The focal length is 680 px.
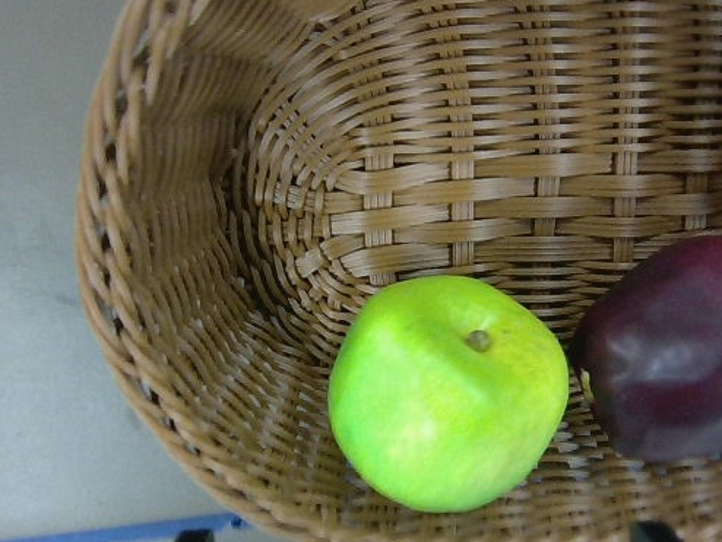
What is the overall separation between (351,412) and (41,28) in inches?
7.02

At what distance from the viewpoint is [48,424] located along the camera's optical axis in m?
0.29

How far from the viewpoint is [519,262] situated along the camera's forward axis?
276 millimetres

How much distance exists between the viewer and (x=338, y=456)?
0.26 metres

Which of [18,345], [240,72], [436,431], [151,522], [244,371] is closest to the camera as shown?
[436,431]

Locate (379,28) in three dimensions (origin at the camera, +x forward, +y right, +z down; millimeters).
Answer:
(247, 7, -87)

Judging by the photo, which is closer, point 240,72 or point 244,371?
point 240,72

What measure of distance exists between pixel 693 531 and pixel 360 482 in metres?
0.12

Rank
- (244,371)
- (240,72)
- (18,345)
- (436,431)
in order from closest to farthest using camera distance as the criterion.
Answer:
1. (436,431)
2. (240,72)
3. (244,371)
4. (18,345)

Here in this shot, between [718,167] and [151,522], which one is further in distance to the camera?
[151,522]

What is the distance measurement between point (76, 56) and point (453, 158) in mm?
145

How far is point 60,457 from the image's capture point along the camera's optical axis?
297 mm

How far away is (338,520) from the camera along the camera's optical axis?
0.24 metres

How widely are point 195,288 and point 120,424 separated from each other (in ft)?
0.30

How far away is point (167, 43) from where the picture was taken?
18.9 centimetres

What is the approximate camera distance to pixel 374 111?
0.26 m

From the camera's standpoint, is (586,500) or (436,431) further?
(586,500)

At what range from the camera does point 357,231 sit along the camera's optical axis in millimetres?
266

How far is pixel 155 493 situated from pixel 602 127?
0.25 m

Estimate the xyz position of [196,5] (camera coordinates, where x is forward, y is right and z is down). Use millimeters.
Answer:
(188, -45, -72)

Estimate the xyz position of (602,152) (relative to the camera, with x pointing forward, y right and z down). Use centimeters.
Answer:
(26.8, 9.5, -4.6)

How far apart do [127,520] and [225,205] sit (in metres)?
0.16

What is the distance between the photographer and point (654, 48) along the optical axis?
0.854 ft
